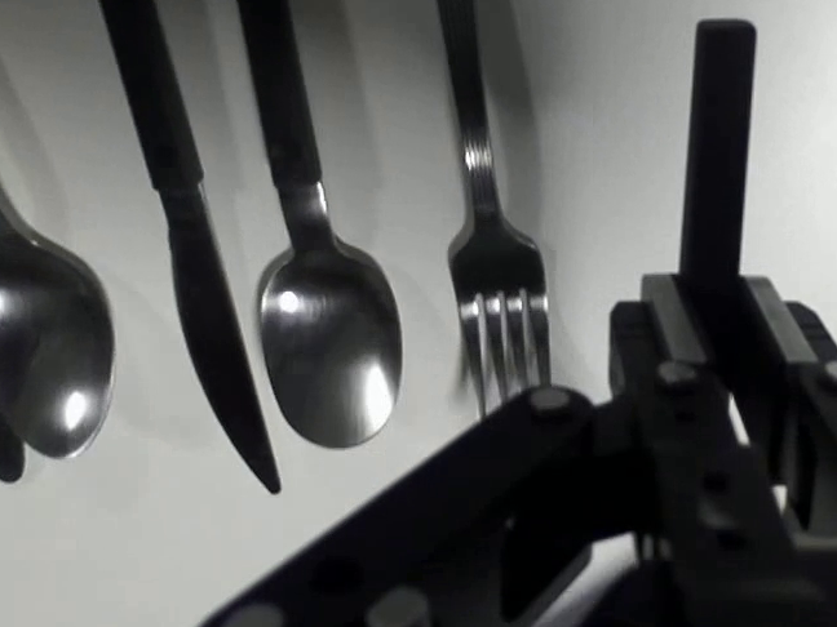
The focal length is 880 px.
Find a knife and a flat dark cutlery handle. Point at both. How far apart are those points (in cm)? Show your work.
Knife: pixel (133, 59), depth ≈ 22.5 cm
Flat dark cutlery handle: pixel (720, 143), depth ≈ 15.7 cm
Offset across the image ≈ 13.8 cm
Depth offset = 22.5 - 15.7 = 6.8 cm
Distance = √(offset across the image² + depth offset²) = √(13.8² + 6.8²) = 15.4 cm
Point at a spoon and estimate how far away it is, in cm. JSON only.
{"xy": [330, 343], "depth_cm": 24.6}
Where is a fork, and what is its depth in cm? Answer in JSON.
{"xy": [463, 45], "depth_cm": 22.7}
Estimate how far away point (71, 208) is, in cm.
24.7
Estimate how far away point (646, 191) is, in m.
0.24
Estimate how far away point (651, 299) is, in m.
0.16
